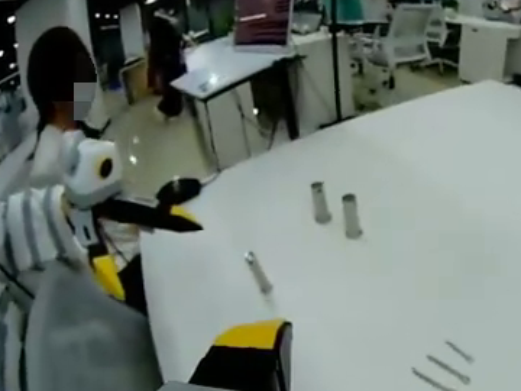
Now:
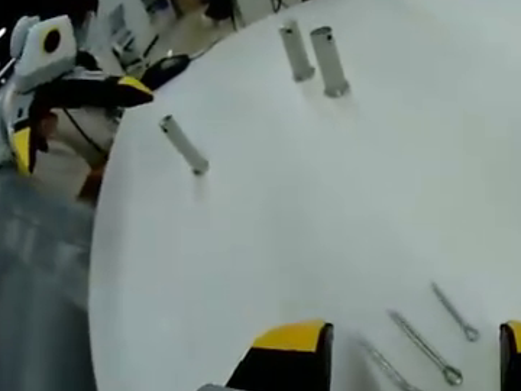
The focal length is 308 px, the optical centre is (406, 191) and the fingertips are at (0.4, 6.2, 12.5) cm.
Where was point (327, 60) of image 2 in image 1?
[349, 214]
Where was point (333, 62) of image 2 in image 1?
[353, 216]
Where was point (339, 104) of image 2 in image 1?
[358, 244]
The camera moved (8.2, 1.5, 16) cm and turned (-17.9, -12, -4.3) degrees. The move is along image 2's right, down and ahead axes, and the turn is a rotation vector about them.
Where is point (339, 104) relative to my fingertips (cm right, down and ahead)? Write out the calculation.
Match in image 1: (358, 244)
Lens distortion: small
With the camera's turn undone = (358, 244) rotated by (17.9, 12, 4.3) degrees = (423, 145)
Shift in x = 423 - 339 = 84 px
Pixels from centre = 423 - 406 = 17 px
Depth = (focal length × move right - pixels from centre × move ahead) / shift = (308 × 8.2 - 17 × 16) / 84 = (2525.6 - 272) / 84 = 2253.6 / 84 = 26.8 cm
Right of the camera ≈ -6.2 cm
Down from the camera ≈ -7.9 cm
From the fingertips = (right, down, depth) - fingertips = (-6.2, -7.9, 26.8) - (0.4, 6.2, 12.5) = (-6.6, -14.1, 14.3) cm
If I closed now, would that point be between the fingertips? no
